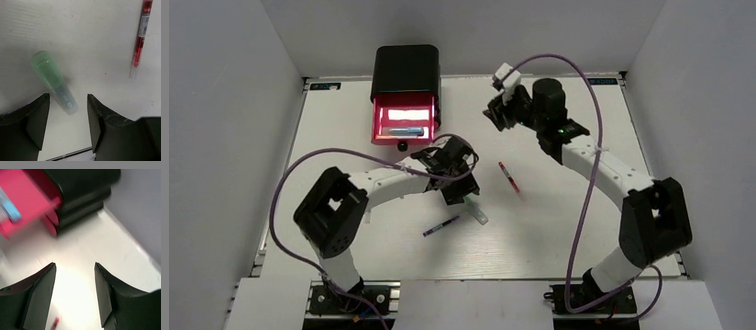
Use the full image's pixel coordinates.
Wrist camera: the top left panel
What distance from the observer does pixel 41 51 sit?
0.147 m

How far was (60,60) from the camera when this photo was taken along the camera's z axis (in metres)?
0.166

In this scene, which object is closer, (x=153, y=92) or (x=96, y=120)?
(x=96, y=120)

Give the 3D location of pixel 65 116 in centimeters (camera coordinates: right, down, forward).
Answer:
(-2.7, 6.3, 23.2)

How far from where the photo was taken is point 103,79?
0.743 feet

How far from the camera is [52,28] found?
0.459 ft

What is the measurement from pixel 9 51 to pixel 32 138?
91mm

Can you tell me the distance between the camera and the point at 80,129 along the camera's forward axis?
0.281 meters

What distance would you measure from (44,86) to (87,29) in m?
0.090

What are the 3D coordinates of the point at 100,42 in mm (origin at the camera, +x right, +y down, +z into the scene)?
(27, -51, 181)

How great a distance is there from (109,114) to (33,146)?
0.057 m

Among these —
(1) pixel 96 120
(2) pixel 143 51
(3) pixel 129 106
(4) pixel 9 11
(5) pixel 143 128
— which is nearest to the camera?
(5) pixel 143 128

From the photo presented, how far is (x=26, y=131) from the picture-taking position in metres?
0.075

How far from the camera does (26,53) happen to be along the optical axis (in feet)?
0.460

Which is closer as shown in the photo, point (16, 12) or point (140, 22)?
point (16, 12)

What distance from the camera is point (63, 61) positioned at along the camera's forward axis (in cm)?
16.9

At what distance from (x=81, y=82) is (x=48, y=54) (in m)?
0.078
